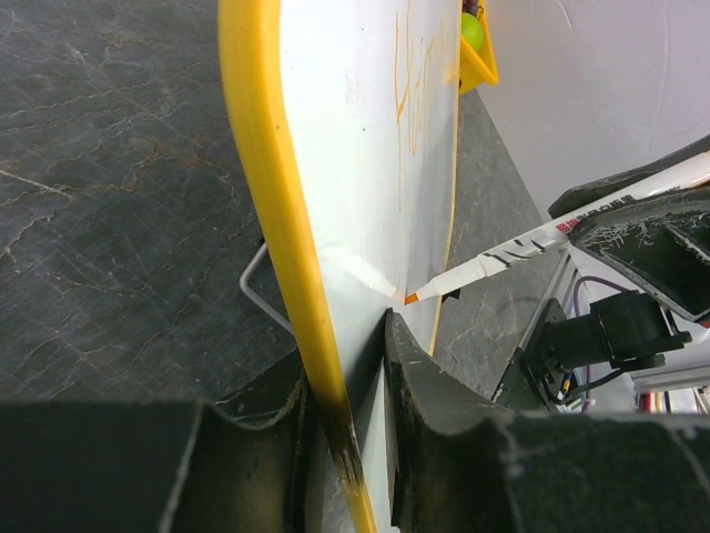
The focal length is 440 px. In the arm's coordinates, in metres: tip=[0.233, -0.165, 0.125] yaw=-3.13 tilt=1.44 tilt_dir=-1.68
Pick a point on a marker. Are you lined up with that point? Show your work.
Marker: at (689, 174)
Spot straight below the gripper: (355, 324)
Offset right in the picture ~ 0.084 m
Offset up in the picture ~ 0.054 m
Picture right, in the arm's axes = (cos(yaw), sin(yaw)) = (cos(-3.13), sin(-3.13)) = (-1.000, -0.012)
Picture up, in the arm's axes = (-sin(yaw), cos(yaw)) = (0.012, -1.000)
Move = offset right * picture right + offset up * picture up = 0.084 * (-1.000, -0.012) + 0.054 * (0.012, -1.000) = (-0.083, -0.055) m
Goal = tip + move = (0.233, -0.165) + (-0.083, -0.055) = (0.150, -0.220) m
Length of the move = sqrt((-0.083)**2 + (-0.055)**2) = 0.100 m
Lined up (within 0.02 m)? 0.100 >= 0.02, so no
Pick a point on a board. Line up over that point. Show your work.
Board: at (341, 93)
Spot straight below the gripper: (355, 324)
Offset right in the picture ~ -0.057 m
Offset up in the picture ~ 0.015 m
Picture right, in the arm's axes = (cos(yaw), sin(yaw)) = (cos(-3.13), sin(-3.13)) = (-1.000, -0.012)
Picture up, in the arm's axes = (-sin(yaw), cos(yaw)) = (0.012, -1.000)
Move = offset right * picture right + offset up * picture up = -0.057 * (-1.000, -0.012) + 0.015 * (0.012, -1.000) = (0.057, -0.014) m
Goal = tip + move = (0.233, -0.165) + (0.057, -0.014) = (0.290, -0.179) m
Length of the move = sqrt(0.057**2 + (-0.014)**2) = 0.059 m
Lined up before the move (within 0.02 m)? 0.059 >= 0.02, so no
